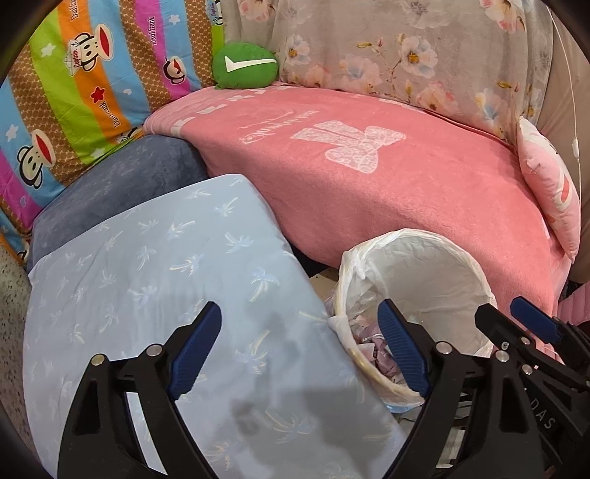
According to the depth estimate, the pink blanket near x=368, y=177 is 15.0 inches from the camera.
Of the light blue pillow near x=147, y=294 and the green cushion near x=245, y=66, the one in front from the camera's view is the light blue pillow.
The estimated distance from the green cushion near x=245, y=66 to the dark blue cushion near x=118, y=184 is 33.5 inches.
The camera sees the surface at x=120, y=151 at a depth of 27.3 inches.
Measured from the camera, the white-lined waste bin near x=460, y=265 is 11.8 inches away.
